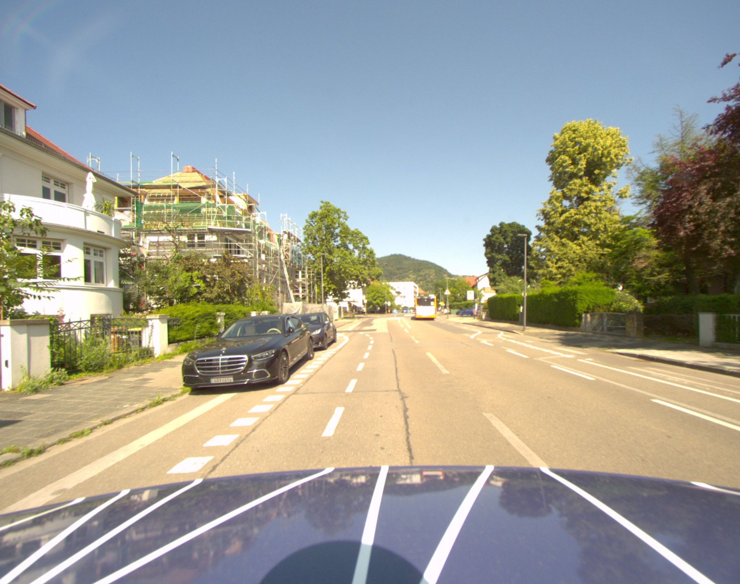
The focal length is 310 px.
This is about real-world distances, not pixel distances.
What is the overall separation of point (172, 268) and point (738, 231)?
22877 mm

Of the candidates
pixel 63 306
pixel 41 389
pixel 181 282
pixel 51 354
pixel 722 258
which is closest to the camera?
pixel 41 389

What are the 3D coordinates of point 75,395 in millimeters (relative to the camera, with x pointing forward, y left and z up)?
(6534, 5980, -2135)

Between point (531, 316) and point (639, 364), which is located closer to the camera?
point (639, 364)

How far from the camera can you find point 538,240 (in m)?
32.0

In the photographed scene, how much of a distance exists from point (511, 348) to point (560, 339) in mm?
4708

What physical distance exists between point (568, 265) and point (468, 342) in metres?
18.2

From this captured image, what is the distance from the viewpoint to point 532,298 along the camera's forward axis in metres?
21.4

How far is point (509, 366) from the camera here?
8.40m

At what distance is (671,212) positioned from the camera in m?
8.53

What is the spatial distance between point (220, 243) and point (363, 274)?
23260 mm

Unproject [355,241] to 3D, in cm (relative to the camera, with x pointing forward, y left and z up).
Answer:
(4905, 206, 776)

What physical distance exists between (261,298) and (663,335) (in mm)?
21188

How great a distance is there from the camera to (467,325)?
2902 cm

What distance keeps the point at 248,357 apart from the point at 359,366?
3.53 metres

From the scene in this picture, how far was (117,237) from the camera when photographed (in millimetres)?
15513

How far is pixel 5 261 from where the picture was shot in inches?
273

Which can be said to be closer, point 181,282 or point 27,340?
point 27,340

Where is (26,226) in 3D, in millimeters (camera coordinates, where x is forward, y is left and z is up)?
(9972, 10220, 1919)

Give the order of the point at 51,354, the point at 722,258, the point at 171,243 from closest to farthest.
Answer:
the point at 51,354, the point at 722,258, the point at 171,243

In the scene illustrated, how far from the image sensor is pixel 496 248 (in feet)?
133

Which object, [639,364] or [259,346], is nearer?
[259,346]

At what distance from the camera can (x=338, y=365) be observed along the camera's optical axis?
30.1ft
